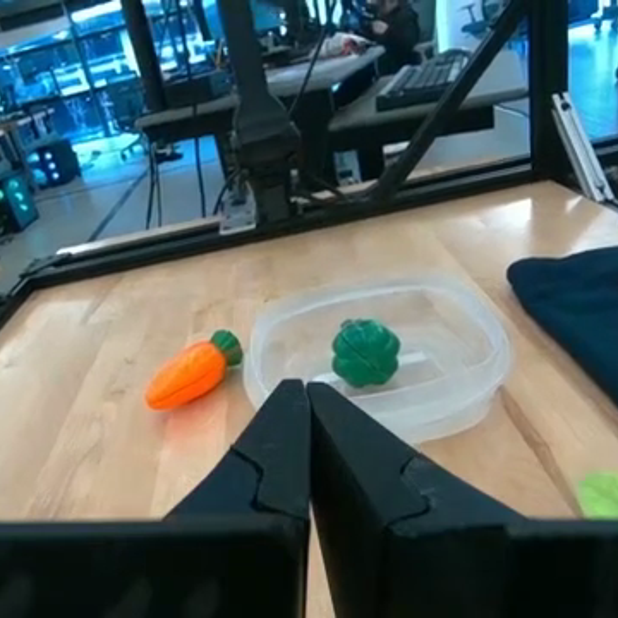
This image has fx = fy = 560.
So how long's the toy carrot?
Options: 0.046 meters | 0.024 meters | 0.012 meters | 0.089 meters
0.089 meters

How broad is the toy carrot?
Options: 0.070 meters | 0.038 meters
0.038 meters

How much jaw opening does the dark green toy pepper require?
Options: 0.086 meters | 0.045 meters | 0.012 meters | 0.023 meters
0.045 meters

